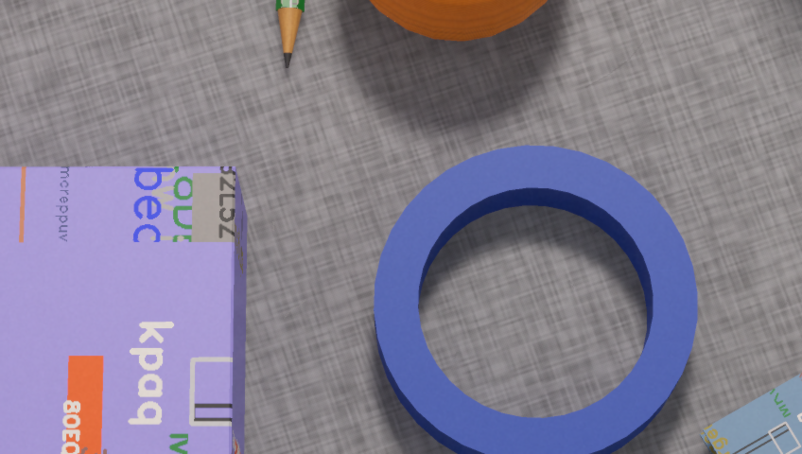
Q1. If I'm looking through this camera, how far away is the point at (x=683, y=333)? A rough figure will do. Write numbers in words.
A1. Eighty-eight centimetres.

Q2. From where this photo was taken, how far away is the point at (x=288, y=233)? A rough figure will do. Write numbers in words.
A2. Ninety-one centimetres.

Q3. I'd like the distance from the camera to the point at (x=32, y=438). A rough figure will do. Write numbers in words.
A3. Eighty-three centimetres.

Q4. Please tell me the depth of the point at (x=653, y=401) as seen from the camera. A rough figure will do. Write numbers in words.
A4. Eighty-seven centimetres.

